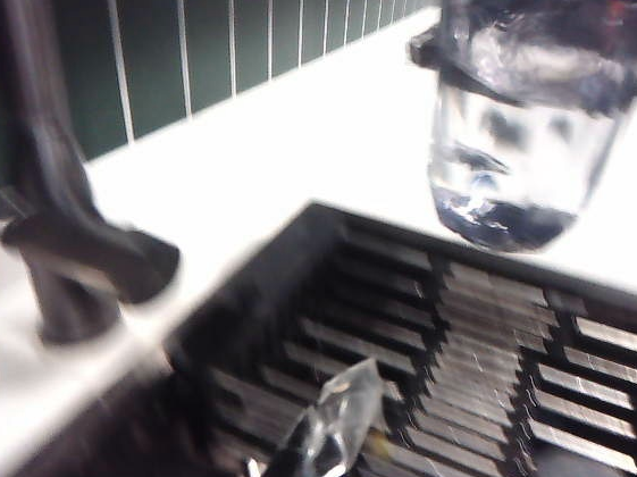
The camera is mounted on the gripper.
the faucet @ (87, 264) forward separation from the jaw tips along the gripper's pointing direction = 0.151m
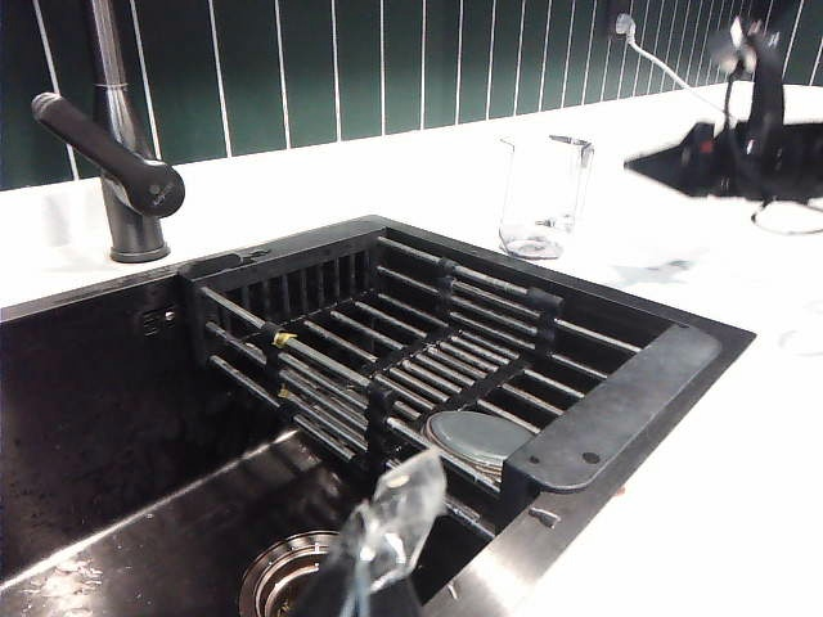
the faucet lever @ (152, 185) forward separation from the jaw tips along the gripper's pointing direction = 0.359m
